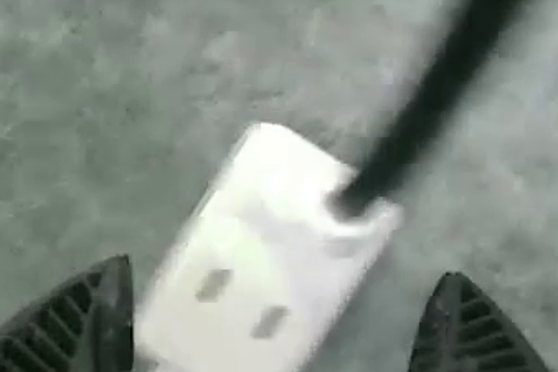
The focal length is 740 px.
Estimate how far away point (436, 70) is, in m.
0.15
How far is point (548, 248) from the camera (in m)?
0.15
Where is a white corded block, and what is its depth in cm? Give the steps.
Pixel: (264, 267)
Edges: (179, 237), (325, 334)
Size in pixels = √((325 - 179)² + (334 - 237)²) = 175 px
Real size ≈ 3.1 cm
Distance = focal length × real size / size in pixels = 740 × 3.1 / 175 = 13.1 cm
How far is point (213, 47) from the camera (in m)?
0.16
